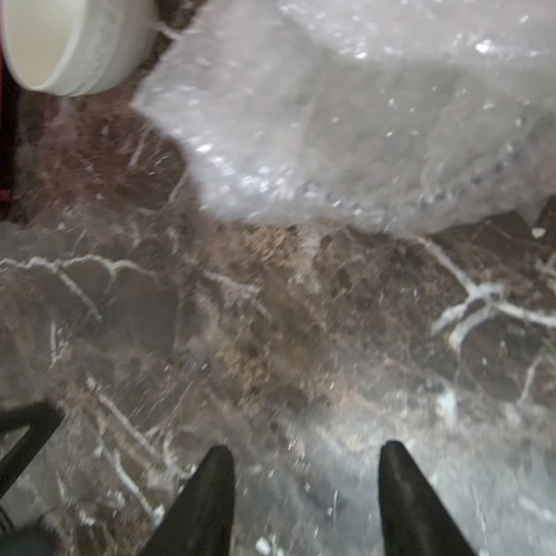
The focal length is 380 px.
Question: If we only count the gripper's forward direction, how far is the cream-white bowl at pixel [77, 60] from the fingertips? Answer in a sentence.
Answer: Depth-wise, along the approach, the cream-white bowl at pixel [77, 60] lies in front of the fingers by 0.17 m.

Question: Which way, and how far, should the hand shift sideways to be centered on the cream-white bowl at pixel [77, 60]? Answer in a sentence.
Answer: The off-center distance of the cream-white bowl at pixel [77, 60] from the gripper centerline is 0.13 m to the left.

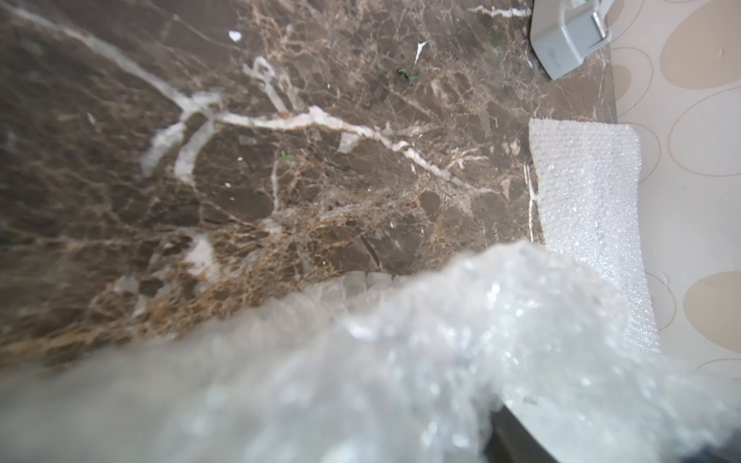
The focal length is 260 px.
Question: If we only count the gripper's forward direction, how far is the bubble wrap at pixel [585, 155] from the fingertips? Answer in a sentence.
Answer: Depth-wise, along the approach, the bubble wrap at pixel [585, 155] lies in front of the fingers by 0.22 m.

Question: Which way, and how far, should the hand shift sideways to be centered on the bubble wrap at pixel [585, 155]? Answer in a sentence.
Answer: The off-center distance of the bubble wrap at pixel [585, 155] from the gripper centerline is 0.23 m to the right.

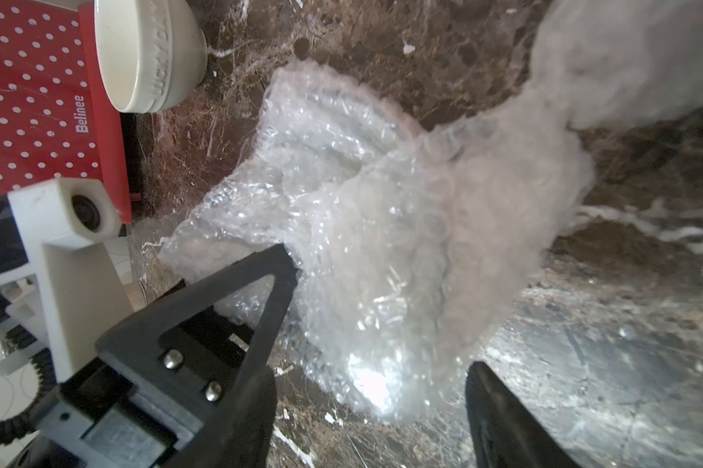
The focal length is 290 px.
Question: If we only count the gripper's forward direction, how far is the plain cream bowl at pixel [150, 38] from the fingertips? Answer in a sentence.
Answer: Depth-wise, along the approach, the plain cream bowl at pixel [150, 38] lies in front of the fingers by 0.18 m.

Question: Which way, and how far, should the hand shift sideways to be centered on the plain cream bowl at pixel [150, 38]? Answer in a sentence.
Answer: The off-center distance of the plain cream bowl at pixel [150, 38] from the gripper centerline is 0.16 m to the left.

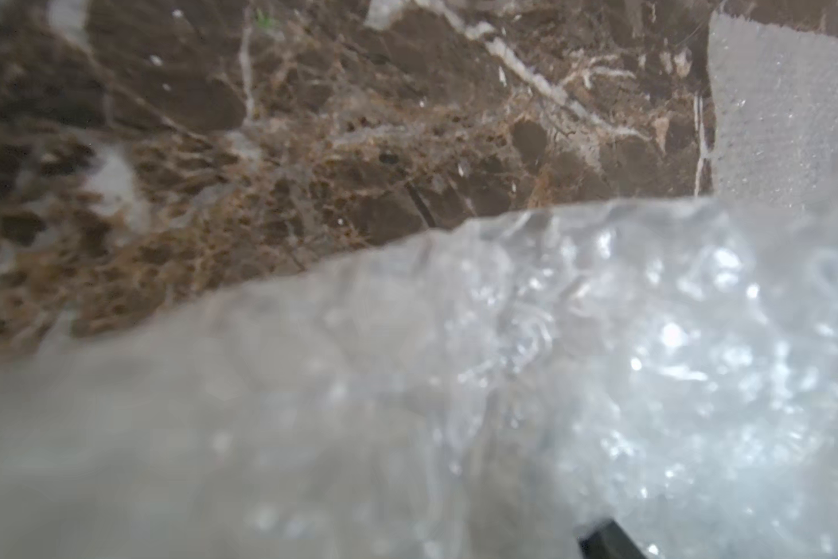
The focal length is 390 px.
Question: If we only count the gripper's forward direction, how far is the bubble wrap at pixel [801, 88] from the fingertips? Answer in a sentence.
Answer: Depth-wise, along the approach, the bubble wrap at pixel [801, 88] lies in front of the fingers by 0.21 m.

Question: Which way, and how far, should the hand shift sideways to be centered on the bubble wrap at pixel [801, 88]? Answer in a sentence.
Answer: The off-center distance of the bubble wrap at pixel [801, 88] from the gripper centerline is 0.23 m to the right.

